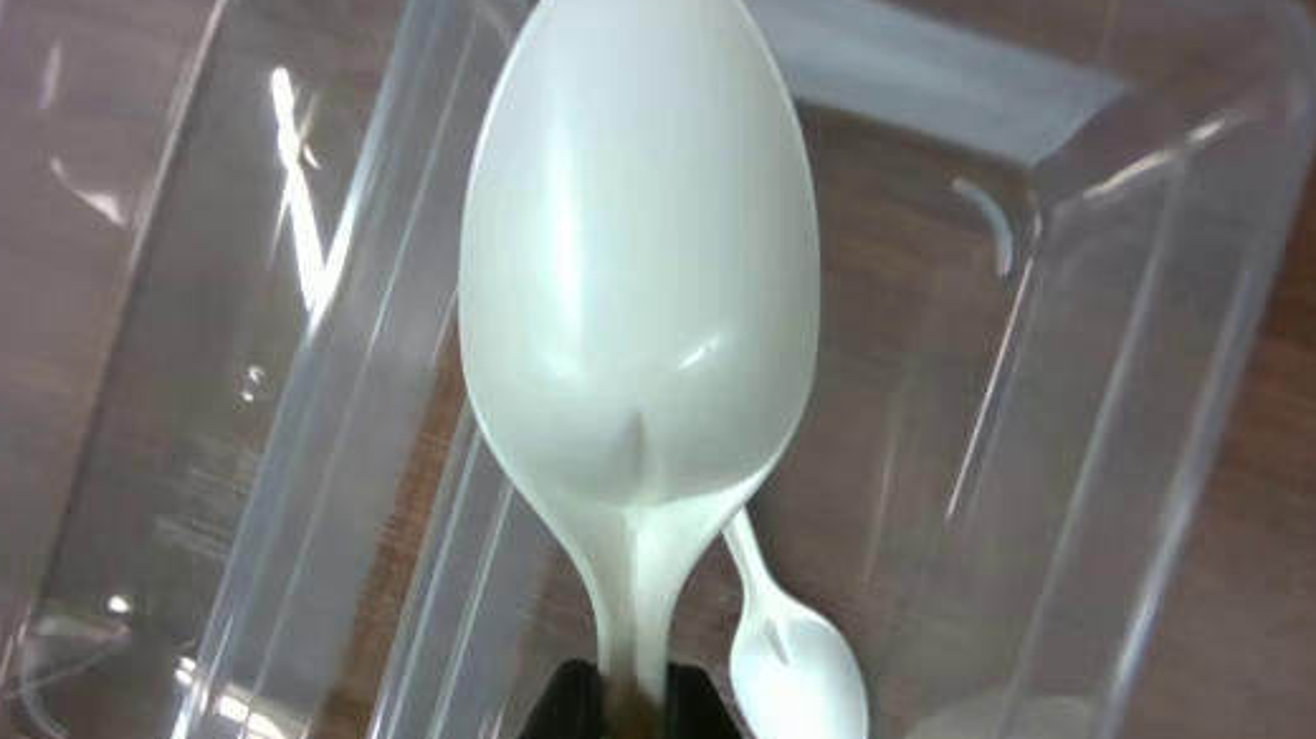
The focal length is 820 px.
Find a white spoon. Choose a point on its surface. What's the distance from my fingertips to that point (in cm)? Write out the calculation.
Where the fingertips would meet: at (628, 700), depth ≈ 9.5 cm
White spoon: at (793, 666), depth ≈ 25.1 cm
Forward = object depth - fingertip depth = 25.1 - 9.5 = 15.6 cm
Right of the fingertips ≈ 5.0 cm
Down from the fingertips ≈ 4.7 cm
Total distance = sqrt(forward^2 + right^2 + down^2) = sqrt(15.6^2 + 5.0^2 + 4.7^2) = 17.0 cm
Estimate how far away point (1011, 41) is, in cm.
24.4
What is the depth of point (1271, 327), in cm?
23.8
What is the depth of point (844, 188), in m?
0.250
